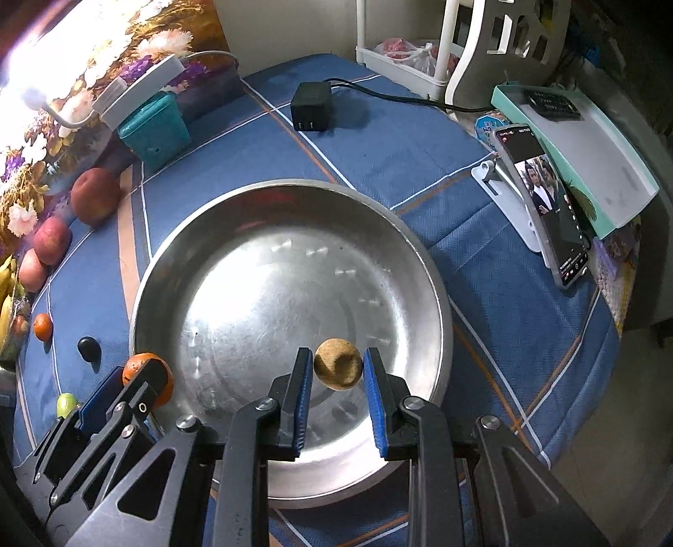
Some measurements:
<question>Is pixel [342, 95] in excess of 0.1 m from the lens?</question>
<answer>yes</answer>
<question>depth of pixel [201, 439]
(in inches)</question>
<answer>Estimated at 2.4 in.</answer>
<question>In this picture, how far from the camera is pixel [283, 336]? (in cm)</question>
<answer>Pixel [283, 336] sits about 18.4 cm away.</answer>
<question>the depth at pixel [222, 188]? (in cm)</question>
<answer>Looks like 23.1 cm.</answer>
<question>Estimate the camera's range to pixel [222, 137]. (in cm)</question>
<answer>Pixel [222, 137] sits about 26.1 cm away.</answer>
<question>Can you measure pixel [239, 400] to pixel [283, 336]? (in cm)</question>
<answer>Somewhere around 6.0 cm.</answer>
